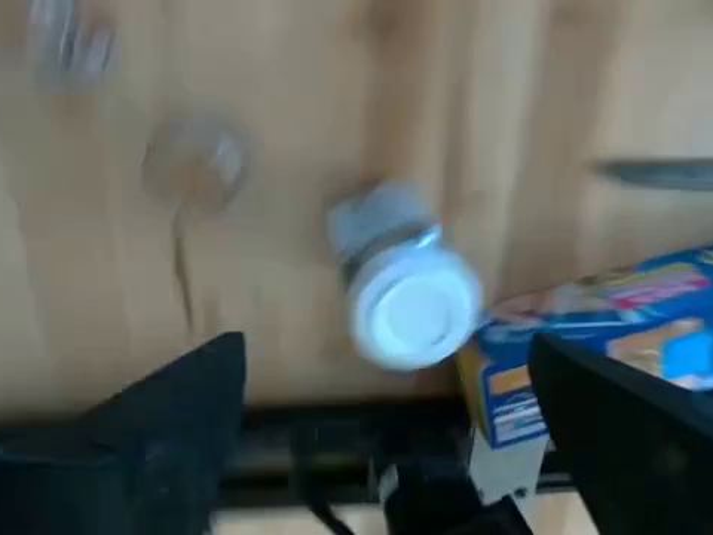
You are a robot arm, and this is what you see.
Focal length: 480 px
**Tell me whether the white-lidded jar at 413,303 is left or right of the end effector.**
right

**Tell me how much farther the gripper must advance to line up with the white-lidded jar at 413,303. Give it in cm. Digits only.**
6

